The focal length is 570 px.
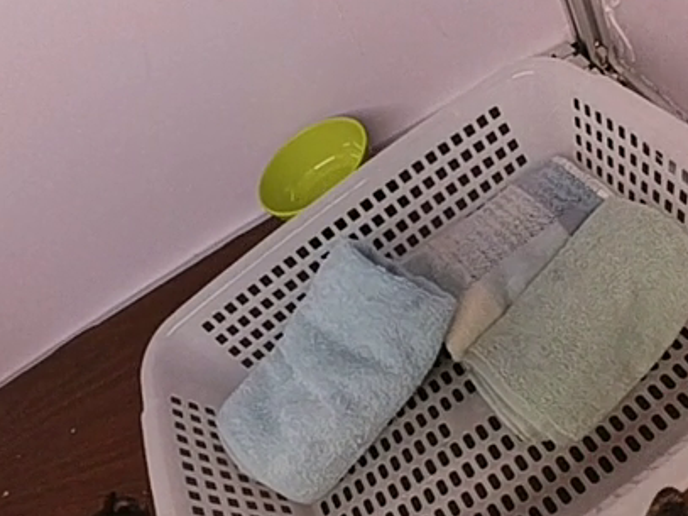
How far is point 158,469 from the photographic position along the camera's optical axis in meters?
0.307

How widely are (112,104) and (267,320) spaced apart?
26.8 centimetres

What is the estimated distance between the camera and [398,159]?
0.363m

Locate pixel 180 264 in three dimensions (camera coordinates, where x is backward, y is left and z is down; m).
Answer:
(-0.637, 0.187, 0.009)

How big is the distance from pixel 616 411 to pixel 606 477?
3.9 cm

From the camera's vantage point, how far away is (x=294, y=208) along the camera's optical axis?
0.525 m

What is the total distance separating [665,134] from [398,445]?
0.244 m

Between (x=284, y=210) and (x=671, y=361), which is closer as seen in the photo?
(x=671, y=361)

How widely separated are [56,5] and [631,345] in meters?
0.501

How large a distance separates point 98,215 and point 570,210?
1.547 ft

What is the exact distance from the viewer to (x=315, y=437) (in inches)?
12.58

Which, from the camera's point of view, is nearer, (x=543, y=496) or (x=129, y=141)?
(x=543, y=496)

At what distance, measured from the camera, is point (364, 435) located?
1.069 ft

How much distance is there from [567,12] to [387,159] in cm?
29.1

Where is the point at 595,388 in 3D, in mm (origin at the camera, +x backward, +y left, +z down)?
(-265, -126, 67)

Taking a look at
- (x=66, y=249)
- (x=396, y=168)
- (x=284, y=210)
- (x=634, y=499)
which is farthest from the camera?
(x=66, y=249)

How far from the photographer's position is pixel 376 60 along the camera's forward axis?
514 mm

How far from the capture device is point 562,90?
0.338 metres

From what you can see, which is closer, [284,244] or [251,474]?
[251,474]

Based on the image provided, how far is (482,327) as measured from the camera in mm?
324

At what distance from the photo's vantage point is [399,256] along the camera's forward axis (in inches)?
15.41

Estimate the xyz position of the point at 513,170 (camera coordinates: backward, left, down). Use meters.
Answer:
(-0.383, -0.117, -0.061)

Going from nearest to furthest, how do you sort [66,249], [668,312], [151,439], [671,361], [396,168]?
[668,312]
[671,361]
[151,439]
[396,168]
[66,249]
